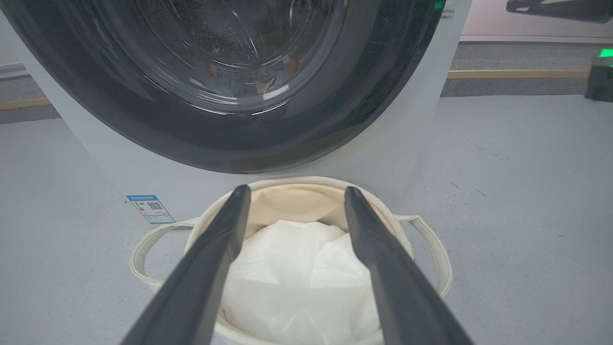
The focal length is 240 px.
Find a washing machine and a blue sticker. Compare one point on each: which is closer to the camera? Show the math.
Washing machine: pixel (216, 95), depth ≈ 37.4 cm
Blue sticker: pixel (145, 202), depth ≈ 51.8 cm
Compare the depths: 37.4 < 51.8
Answer: washing machine
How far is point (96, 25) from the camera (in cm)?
27.6
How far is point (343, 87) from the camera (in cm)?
31.1
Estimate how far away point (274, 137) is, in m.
0.353
